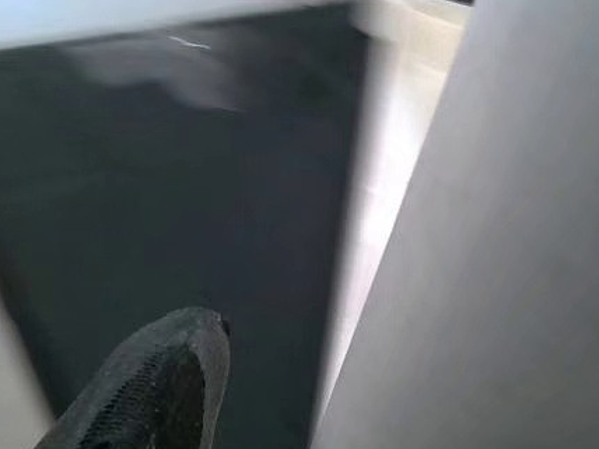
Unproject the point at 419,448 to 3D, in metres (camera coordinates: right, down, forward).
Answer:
(0.013, 0.025, 0.061)

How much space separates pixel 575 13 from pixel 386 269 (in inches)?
1.27

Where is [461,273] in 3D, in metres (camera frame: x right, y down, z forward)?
(0.016, 0.005, 0.056)

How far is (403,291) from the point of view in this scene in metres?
0.062

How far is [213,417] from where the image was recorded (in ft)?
0.281

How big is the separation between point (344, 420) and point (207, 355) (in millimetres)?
23

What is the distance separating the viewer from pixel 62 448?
6.3 cm

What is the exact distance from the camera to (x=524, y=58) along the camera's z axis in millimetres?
52

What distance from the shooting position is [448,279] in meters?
0.057

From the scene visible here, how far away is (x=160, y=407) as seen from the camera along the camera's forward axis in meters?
0.069

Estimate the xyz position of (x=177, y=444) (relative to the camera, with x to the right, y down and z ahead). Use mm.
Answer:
(-16, 28, 72)

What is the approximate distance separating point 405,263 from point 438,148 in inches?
0.51

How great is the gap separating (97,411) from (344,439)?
0.101 ft

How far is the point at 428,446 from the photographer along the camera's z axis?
6.0 cm

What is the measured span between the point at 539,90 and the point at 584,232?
14mm

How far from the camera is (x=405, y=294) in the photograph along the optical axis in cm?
6.2

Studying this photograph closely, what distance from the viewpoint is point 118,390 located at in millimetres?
69
